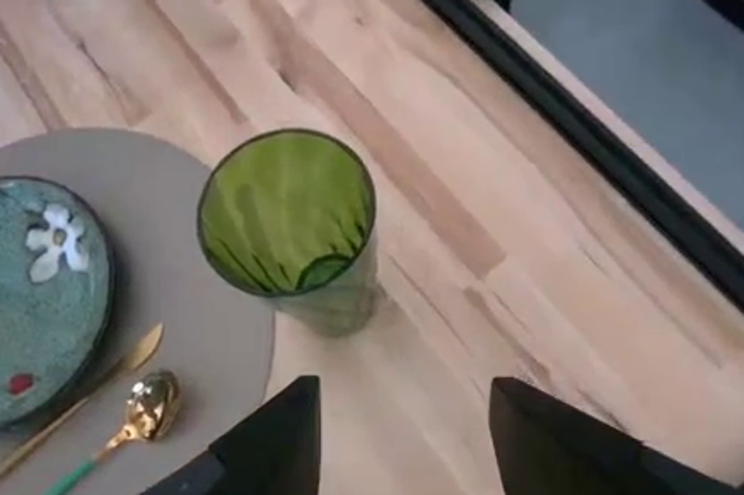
fingertip plane to the spoon: 9.9 inches.
the spoon lateral side relative to the gripper: Left.
the spoon vert. offset from the gripper axis, wrist cam: 5.9 inches down.
fingers to the gold utensil near (142,352) forward along the tool axis: 11.7 inches.
side shift to align with the gold utensil near (142,352): 7.2 inches left.
